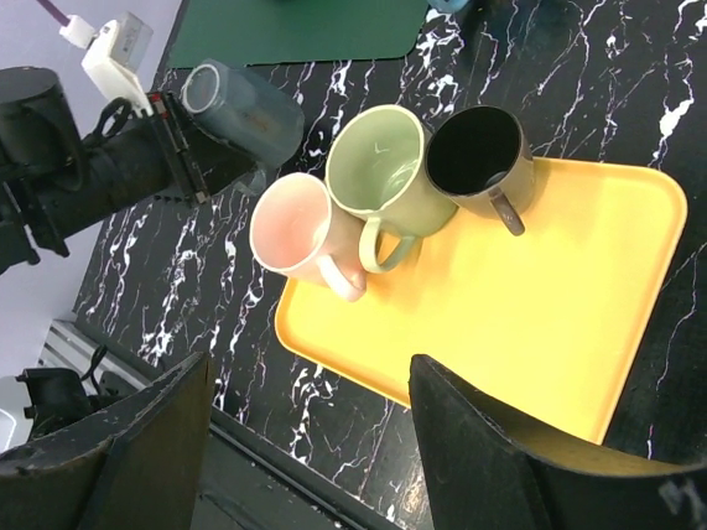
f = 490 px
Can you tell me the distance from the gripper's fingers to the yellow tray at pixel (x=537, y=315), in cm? approx. 27.0cm
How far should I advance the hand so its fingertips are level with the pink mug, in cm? approx. 26.4cm
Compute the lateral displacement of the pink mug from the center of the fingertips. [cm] 0.8cm to the left
